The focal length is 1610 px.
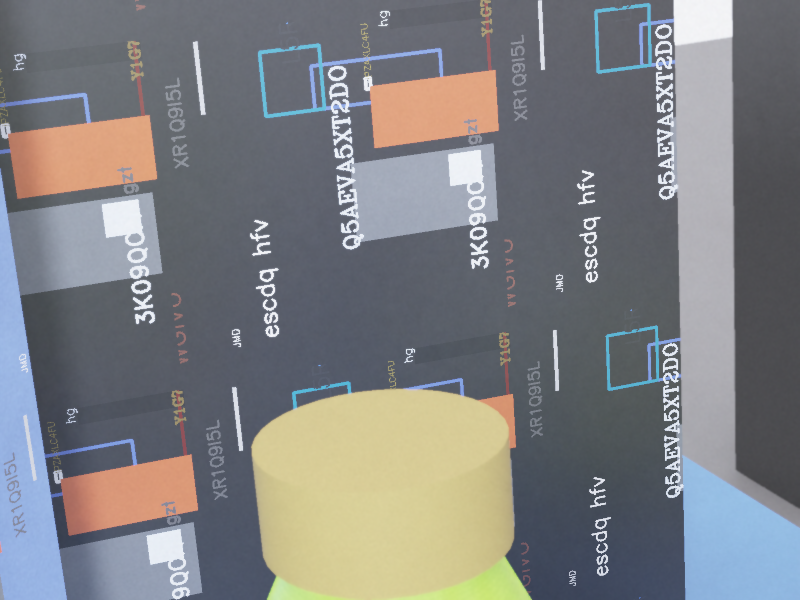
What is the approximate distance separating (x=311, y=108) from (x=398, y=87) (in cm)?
2.1

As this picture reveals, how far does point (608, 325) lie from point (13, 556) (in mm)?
153

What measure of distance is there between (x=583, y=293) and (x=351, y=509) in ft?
0.737

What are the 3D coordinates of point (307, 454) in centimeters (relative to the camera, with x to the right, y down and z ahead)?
(-1.1, 1.8, 18.4)

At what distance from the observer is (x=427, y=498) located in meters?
0.174

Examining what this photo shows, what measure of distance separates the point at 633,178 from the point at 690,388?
213.8 cm

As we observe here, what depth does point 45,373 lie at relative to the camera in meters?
0.356

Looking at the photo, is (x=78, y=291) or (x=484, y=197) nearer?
(x=78, y=291)

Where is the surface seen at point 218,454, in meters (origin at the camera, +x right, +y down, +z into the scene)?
(-0.042, 0.036, 0.374)

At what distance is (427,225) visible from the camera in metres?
0.374

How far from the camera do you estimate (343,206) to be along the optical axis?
14.43 inches

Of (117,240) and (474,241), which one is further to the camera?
(474,241)

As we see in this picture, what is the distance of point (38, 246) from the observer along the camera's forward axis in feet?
1.141

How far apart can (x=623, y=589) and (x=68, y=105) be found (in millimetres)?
191

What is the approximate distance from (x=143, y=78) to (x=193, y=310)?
0.054m

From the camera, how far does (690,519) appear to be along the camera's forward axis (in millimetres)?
489

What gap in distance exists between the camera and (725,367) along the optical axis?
8.382ft

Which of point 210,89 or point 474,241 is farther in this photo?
point 474,241

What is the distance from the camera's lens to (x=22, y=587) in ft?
1.099

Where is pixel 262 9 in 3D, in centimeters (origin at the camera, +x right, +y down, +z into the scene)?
(-3.0, -6.3, 34.8)

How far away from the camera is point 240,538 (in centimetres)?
38.2
